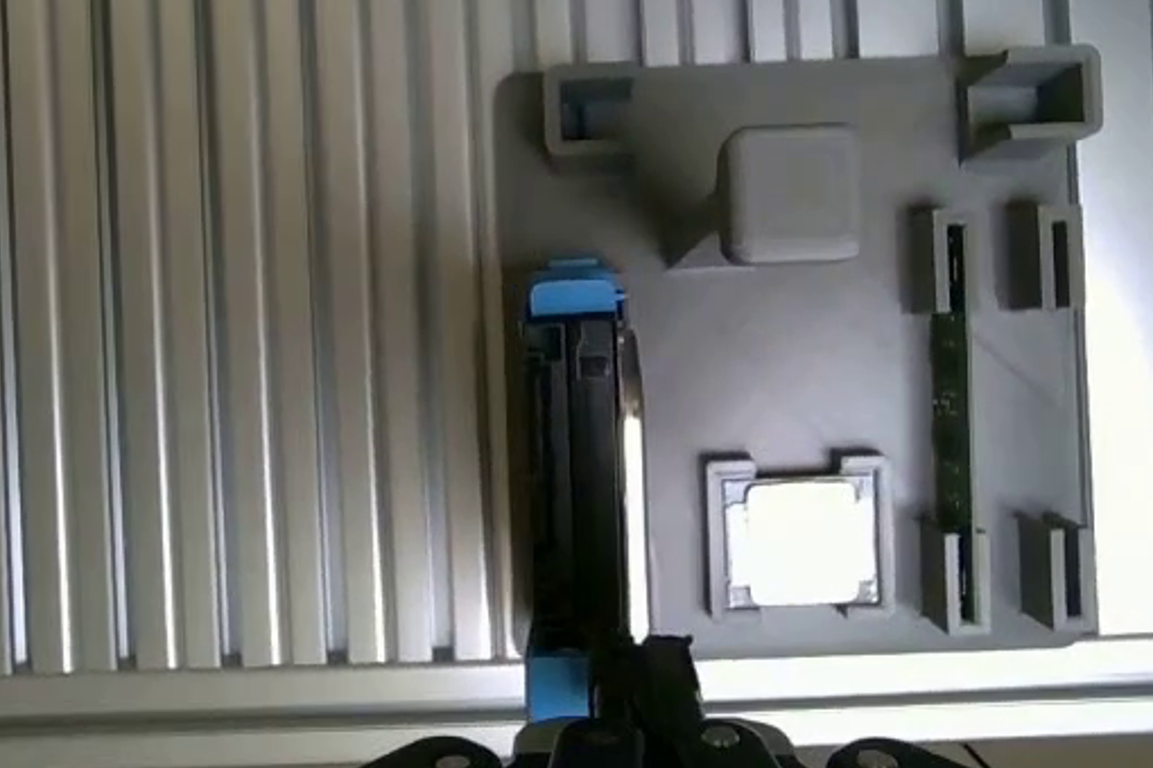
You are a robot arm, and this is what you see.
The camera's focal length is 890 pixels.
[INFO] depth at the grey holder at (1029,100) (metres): 0.306
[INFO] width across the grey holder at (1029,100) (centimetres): 4.3
